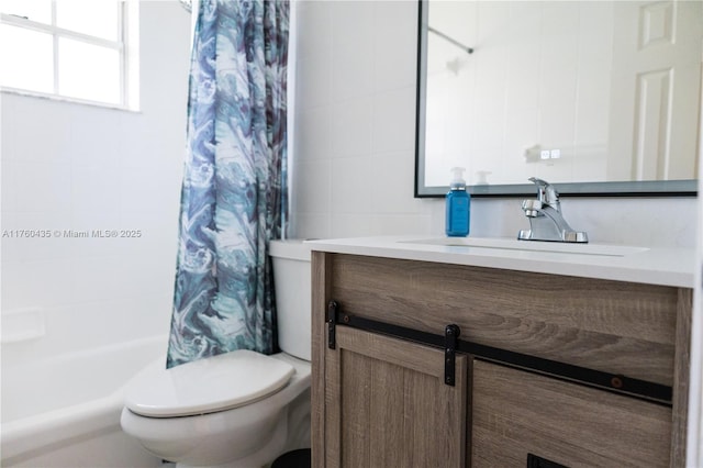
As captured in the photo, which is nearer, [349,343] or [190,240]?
[349,343]

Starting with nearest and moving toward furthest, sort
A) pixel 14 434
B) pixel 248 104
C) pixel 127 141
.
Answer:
1. pixel 14 434
2. pixel 248 104
3. pixel 127 141

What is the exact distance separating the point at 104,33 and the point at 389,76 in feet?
4.63

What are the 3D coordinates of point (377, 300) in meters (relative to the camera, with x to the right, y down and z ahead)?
(0.05, 0.14, 0.90)

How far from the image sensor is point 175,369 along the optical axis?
1.29 metres

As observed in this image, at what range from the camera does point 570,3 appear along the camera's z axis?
1.03m

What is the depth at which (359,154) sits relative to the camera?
1530 mm

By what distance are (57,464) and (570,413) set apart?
4.43 ft

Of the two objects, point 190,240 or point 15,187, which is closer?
point 190,240

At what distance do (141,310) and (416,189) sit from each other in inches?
57.5

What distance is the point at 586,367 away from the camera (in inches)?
24.8

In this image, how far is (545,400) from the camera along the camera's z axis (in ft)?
2.17

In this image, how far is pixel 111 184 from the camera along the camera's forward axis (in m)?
1.90

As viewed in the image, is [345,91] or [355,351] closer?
[355,351]

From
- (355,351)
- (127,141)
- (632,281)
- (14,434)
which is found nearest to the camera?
(632,281)

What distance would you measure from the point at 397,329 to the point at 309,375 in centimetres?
59

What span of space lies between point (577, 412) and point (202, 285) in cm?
114

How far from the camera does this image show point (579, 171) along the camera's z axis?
103 cm

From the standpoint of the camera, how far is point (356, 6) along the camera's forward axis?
60.3 inches

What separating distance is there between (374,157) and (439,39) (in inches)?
16.4

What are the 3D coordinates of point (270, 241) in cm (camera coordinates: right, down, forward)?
(-29, 3, 158)

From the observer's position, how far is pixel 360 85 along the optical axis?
1.52 meters

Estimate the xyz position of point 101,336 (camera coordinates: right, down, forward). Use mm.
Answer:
(-1099, 452, 1906)
